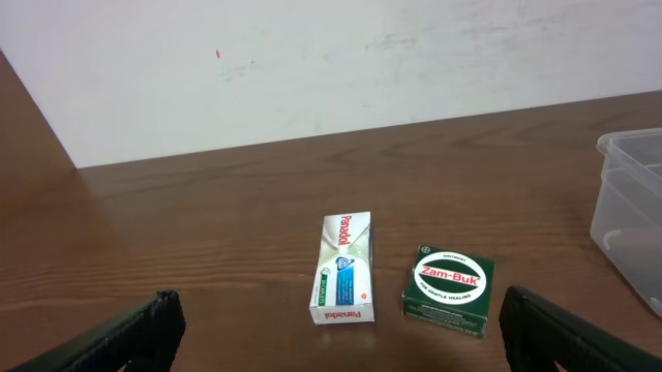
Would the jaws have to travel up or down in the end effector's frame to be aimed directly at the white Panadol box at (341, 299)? down
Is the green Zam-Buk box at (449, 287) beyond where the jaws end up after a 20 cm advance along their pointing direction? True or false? false
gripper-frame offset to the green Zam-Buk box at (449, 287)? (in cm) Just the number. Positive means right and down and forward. 9.2, 11.5, 13.1
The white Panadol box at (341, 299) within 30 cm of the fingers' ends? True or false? true
